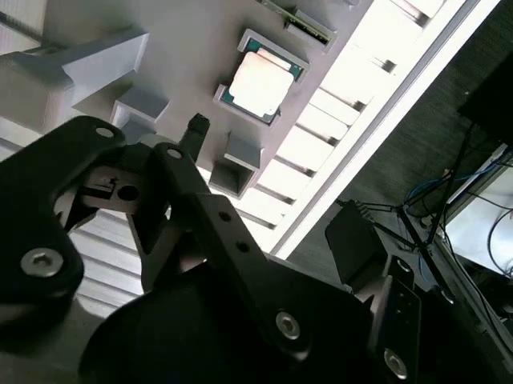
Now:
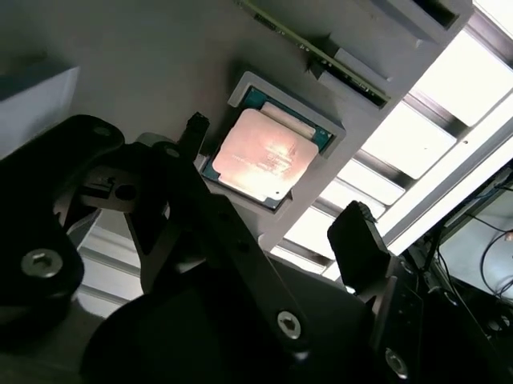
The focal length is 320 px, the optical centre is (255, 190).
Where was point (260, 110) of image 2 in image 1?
[256, 52]
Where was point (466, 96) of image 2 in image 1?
[389, 42]
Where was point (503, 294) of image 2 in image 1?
[512, 274]
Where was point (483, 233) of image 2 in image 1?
[488, 211]
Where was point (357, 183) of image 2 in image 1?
[324, 108]
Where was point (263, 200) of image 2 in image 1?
[262, 116]
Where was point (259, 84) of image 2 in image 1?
[255, 36]
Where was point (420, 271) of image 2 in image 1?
[423, 244]
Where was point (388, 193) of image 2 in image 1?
[348, 116]
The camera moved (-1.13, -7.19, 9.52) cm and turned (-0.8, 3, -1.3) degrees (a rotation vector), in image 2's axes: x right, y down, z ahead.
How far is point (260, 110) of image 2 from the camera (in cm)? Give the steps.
Match in image 1: (256, 52)
Lens distortion: small
Without the rotation = (256, 52) rotated by (0.8, -3, 1.3) degrees = (242, 46)
Disparity in y = 46 - 110 = -64 px
Pixels from centre = 46 - 190 = -144 px
Depth = (focal length × move down - pixels from centre × move ahead) / disparity = (320 × (-7.19) - (-144) × 9.52) / (-64) = (-2300.8 - (-1370.88)) / (-64) = -929.92 / (-64) = 14.5 cm
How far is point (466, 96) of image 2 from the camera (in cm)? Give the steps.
Match in image 1: (389, 42)
Lens distortion: small
Without the rotation = (389, 42) rotated by (0.8, -3, 1.3) degrees = (374, 43)
Disparity in x = 374 - 466 = -92 px
Pixels from centre = 374 - 255 = 119 px
Depth = (focal length × move right - pixels from centre × move ahead) / disparity = (320 × (-1.13) - 119 × 9.52) / (-92) = (-361.6 - 1132.88) / (-92) = -1494.48 / (-92) = 16.2 cm
